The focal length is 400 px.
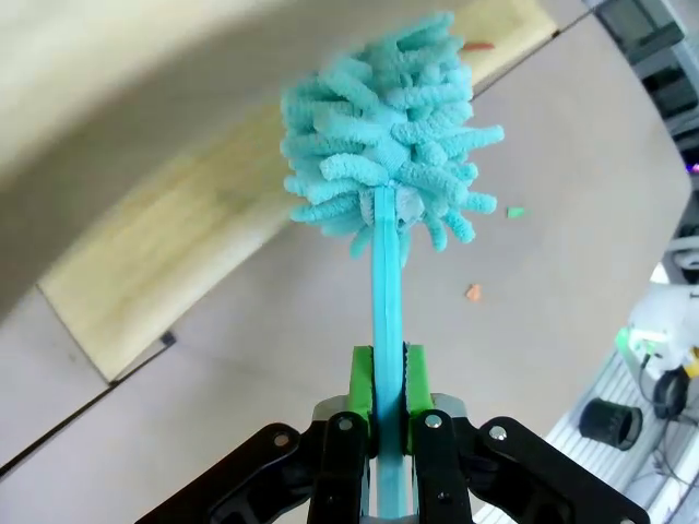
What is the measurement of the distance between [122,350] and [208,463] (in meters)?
0.211

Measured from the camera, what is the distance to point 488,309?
1.318 ft

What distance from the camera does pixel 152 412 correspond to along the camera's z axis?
31.1 centimetres

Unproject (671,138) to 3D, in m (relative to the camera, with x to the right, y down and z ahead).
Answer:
(0.600, -0.243, 0.538)

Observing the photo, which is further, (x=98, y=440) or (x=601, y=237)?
(x=601, y=237)

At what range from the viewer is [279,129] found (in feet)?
0.627

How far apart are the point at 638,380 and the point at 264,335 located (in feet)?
2.473

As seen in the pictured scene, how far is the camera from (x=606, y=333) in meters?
0.452

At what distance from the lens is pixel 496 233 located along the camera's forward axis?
40.9 centimetres

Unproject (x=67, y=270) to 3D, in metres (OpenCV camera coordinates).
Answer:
(-0.140, 0.001, 0.161)

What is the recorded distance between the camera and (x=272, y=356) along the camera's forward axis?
343 mm

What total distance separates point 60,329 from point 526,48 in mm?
453

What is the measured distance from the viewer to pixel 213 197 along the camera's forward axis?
181 millimetres

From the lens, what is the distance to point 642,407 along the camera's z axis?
666 mm

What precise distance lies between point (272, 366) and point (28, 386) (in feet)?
0.816

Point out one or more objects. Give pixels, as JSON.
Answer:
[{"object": "duster", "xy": [382, 132]}]

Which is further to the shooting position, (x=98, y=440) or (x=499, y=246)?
(x=499, y=246)

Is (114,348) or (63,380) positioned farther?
(63,380)
